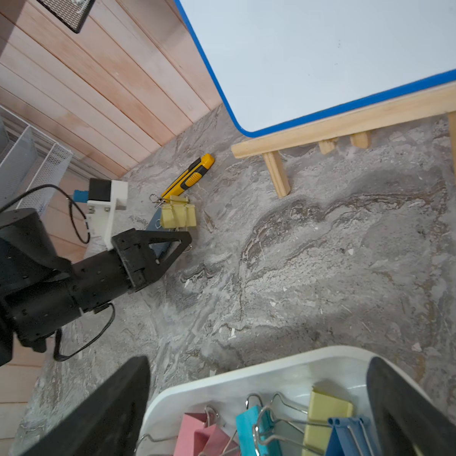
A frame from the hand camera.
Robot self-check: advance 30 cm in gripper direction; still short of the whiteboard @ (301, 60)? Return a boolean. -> False
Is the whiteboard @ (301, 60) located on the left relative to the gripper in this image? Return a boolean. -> False
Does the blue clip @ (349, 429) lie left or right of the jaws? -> That's right.
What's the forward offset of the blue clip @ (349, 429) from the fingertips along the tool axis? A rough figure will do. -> Something like 3 cm.
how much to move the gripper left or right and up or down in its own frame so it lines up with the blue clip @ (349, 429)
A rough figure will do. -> Shift 6 cm right and 9 cm down.
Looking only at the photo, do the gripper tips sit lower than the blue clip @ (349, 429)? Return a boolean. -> False.
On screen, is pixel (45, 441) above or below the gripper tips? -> In the image, pixel (45, 441) is below the gripper tips.
